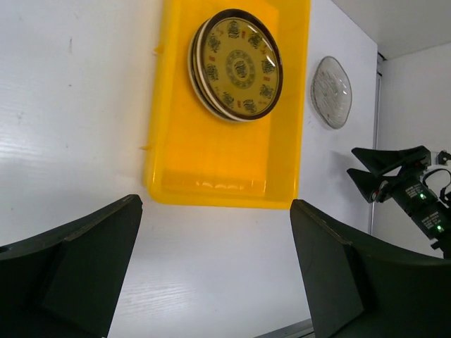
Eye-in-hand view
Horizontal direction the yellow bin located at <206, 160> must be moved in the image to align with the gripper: right.
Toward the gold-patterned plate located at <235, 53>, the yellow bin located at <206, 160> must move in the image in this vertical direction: up.
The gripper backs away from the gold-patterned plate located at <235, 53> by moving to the left.
